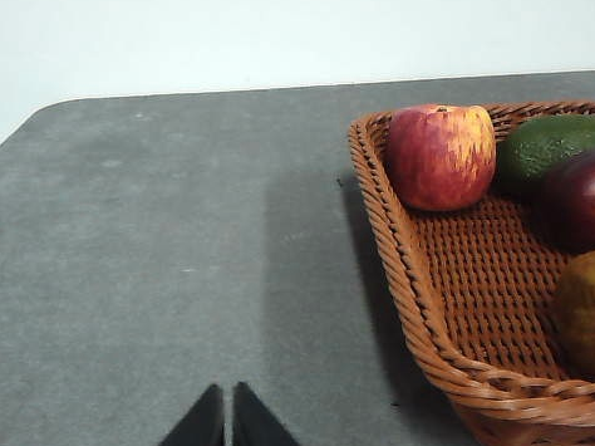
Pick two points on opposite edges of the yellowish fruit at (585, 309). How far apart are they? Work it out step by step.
Real span ≈ 5.4 cm
Opposite edges: (585, 254), (585, 373)
Apparent span = 373 - 254 = 119 px
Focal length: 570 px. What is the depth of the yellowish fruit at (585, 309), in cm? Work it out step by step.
Distance = focal length · real span / apparent span = 570 · 5.4 / 119 = 25.9 cm
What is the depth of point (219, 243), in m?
0.40
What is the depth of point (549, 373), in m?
0.26
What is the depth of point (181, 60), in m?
0.69
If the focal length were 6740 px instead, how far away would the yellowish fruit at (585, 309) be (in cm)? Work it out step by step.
Distance = focal length · real span / apparent span = 6740 · 5.4 / 119 = 305.8 cm
